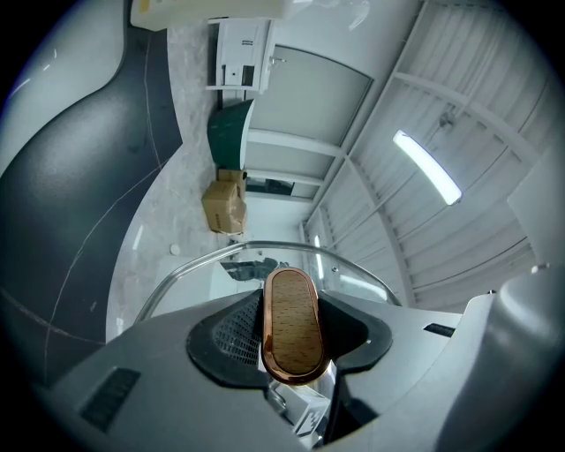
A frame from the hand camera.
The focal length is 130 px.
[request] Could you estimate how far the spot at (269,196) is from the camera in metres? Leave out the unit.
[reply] 3.89
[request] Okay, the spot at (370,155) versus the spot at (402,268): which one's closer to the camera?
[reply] spot at (402,268)
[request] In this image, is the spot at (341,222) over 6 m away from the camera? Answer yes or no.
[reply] No
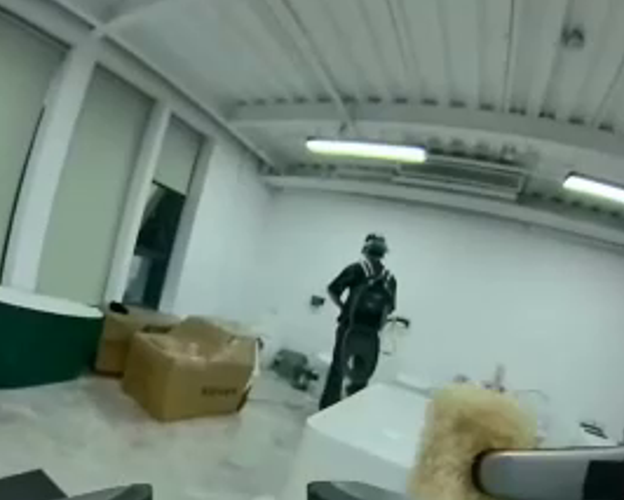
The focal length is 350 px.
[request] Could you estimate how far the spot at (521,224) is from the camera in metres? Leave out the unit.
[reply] 4.03
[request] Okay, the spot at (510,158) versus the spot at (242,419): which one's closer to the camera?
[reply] spot at (242,419)
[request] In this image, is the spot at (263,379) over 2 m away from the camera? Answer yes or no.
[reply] Yes
